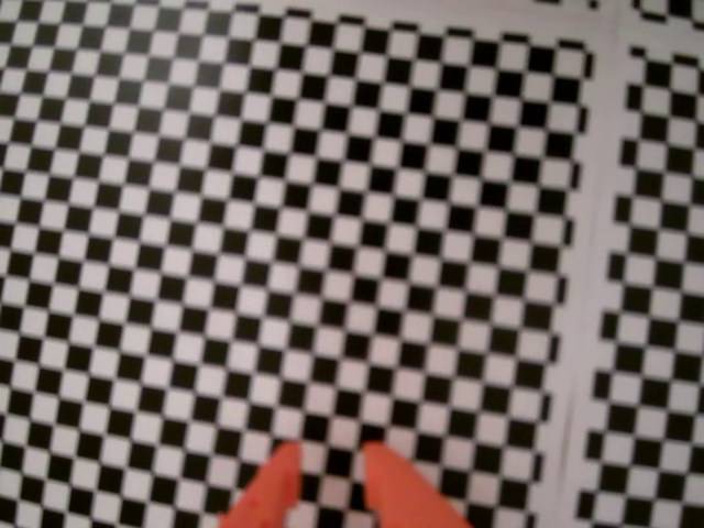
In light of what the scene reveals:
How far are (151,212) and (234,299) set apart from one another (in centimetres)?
2.5

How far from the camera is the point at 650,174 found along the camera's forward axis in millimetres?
75

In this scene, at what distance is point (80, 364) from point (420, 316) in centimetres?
7.0

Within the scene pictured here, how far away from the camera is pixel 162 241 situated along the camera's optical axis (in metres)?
0.079

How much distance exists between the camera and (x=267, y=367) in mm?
77

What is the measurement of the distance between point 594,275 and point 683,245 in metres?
0.019

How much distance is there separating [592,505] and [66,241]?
4.64 inches

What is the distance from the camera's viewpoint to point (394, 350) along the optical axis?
0.249ft

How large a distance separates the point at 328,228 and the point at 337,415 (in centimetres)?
3.7

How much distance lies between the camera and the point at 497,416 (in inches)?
2.93

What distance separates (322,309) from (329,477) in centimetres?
3.3

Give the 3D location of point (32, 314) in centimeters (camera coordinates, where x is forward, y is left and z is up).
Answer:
(7.9, 6.6, -0.9)

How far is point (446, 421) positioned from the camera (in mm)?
75

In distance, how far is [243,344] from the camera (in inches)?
3.05

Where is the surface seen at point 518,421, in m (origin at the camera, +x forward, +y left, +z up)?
(0.074, -0.033, -0.030)

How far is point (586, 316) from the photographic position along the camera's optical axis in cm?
7.5

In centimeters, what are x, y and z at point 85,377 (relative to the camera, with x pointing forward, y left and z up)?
(7.8, 5.4, -2.2)

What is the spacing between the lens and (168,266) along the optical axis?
79 millimetres
